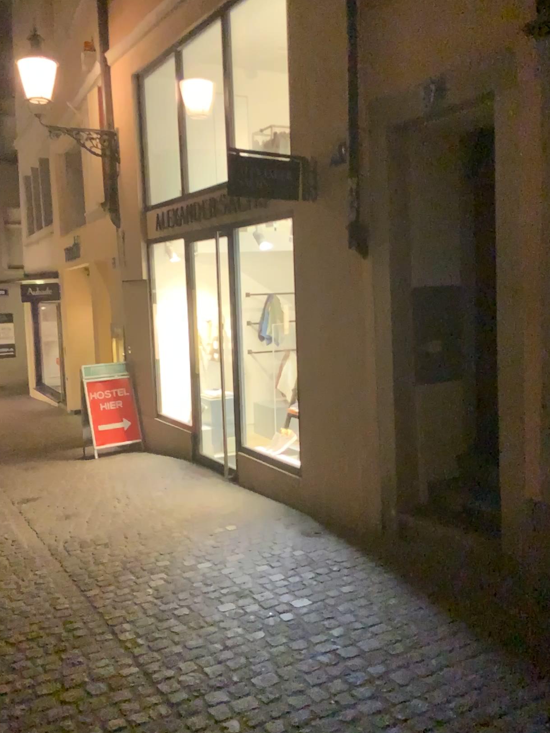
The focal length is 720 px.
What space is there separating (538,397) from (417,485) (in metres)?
1.44

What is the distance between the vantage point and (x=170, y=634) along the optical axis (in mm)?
3728

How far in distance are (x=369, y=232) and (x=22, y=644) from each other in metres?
3.18

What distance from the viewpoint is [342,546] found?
489cm

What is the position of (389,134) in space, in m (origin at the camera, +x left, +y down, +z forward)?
(-0.75, -1.50, 4.59)

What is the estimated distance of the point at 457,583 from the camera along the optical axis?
13.3 ft

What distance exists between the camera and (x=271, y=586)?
4272mm

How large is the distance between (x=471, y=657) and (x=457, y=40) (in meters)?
3.20

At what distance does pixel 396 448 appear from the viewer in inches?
190

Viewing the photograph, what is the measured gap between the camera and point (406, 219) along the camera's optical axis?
4708mm

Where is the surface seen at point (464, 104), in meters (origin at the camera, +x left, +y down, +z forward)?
(-1.08, -1.50, 4.03)

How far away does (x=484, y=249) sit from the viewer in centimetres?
485

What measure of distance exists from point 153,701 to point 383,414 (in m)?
2.44

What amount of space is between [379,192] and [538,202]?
1341mm

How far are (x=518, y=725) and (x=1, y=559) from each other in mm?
3528

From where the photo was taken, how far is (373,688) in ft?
9.94

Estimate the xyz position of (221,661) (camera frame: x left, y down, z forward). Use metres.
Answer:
(0.25, 1.37, 3.39)

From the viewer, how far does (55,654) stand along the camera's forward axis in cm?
357
